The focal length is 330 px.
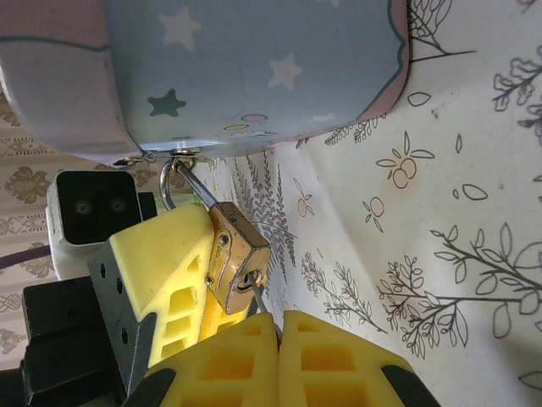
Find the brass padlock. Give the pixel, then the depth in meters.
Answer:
[238,255], 0.105 meters

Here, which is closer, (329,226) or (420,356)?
(420,356)

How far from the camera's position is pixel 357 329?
0.109m

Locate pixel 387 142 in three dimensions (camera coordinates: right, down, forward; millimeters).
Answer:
(29, -15, 83)

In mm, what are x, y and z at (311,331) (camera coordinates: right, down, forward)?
(9, 30, 78)

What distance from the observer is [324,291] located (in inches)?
5.10

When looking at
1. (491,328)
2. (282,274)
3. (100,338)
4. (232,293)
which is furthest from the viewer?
(282,274)

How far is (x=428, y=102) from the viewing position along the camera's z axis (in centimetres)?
6.9

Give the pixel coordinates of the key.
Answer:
(260, 298)

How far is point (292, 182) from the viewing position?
0.481 ft

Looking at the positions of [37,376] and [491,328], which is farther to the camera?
[37,376]

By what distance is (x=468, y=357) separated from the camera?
0.067 metres

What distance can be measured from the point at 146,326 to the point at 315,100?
0.287 feet

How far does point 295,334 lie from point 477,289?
0.127 ft

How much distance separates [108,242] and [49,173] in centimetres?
61.6

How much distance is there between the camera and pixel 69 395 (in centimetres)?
13.1

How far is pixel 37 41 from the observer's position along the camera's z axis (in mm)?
56

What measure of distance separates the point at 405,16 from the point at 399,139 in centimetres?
2.6

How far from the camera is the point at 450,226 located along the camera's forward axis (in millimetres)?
68
